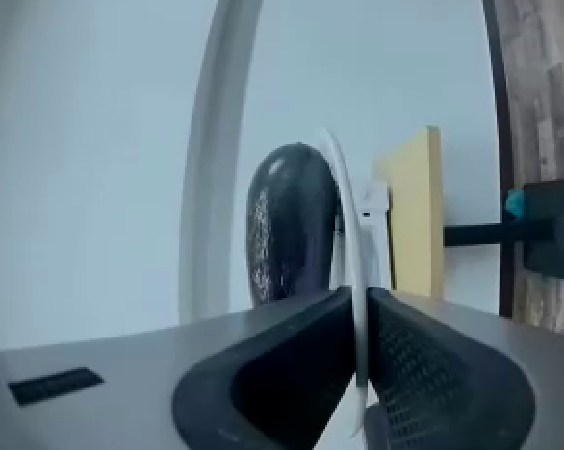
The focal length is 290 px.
> How far back from the lens is the eggplant near column 287, row 222? Answer in centimetres. Leave out the unit.
13.5
> Which is more close to camera, the point at column 428, row 337 or the point at column 122, row 291?
point at column 428, row 337
> I'd like the distance from the camera to the point at column 122, row 124. Answer in centimetres. Leave out the unit.
114.9
> Based on this photo, what's the distance between the eggplant near column 287, row 222 and the point at column 484, row 14? Answer in centimetres. Leave out the unit.
187.1
> So how far away from us is the point at column 102, row 60 in this picture? Answer in centimetres. Leave out the unit.
114.4
> The point at column 484, row 14 is how far from the camera? Answer in centimetres. Leave out the unit.
108.6
